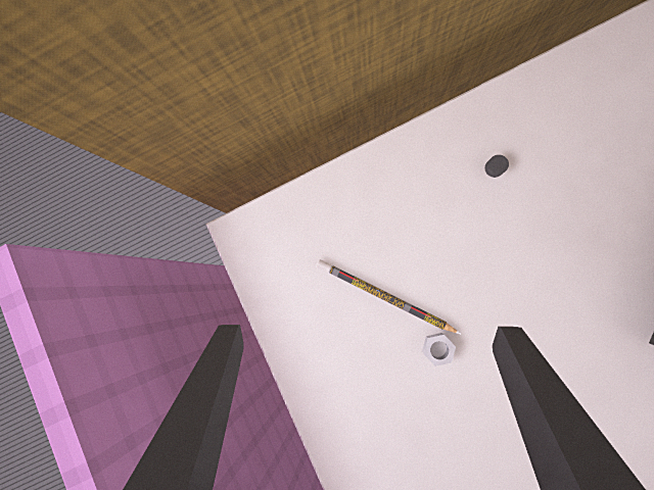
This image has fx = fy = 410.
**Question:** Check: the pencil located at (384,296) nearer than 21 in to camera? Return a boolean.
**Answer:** true

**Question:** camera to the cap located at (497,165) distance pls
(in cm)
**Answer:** about 37.9 cm

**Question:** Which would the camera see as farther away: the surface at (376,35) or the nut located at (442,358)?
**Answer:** the nut located at (442,358)

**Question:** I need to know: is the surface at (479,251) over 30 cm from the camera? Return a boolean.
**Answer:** true

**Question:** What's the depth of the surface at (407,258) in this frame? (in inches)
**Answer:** about 15.5 in

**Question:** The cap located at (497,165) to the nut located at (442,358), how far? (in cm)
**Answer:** about 18.3 cm

